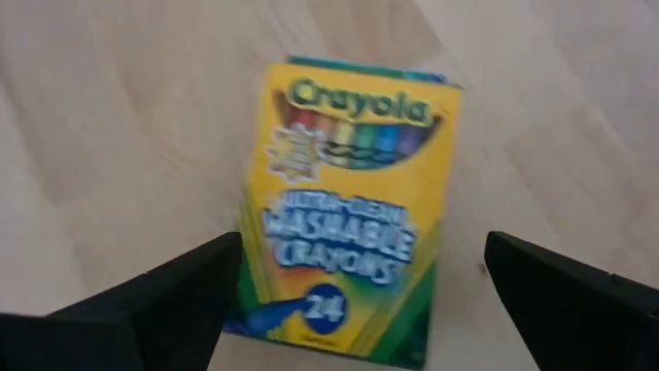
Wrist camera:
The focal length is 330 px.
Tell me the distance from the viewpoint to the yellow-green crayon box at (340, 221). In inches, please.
4.6 inches from the camera.

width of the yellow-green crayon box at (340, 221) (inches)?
Just about 2.7 inches.

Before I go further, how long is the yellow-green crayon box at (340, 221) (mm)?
Estimated 96 millimeters.

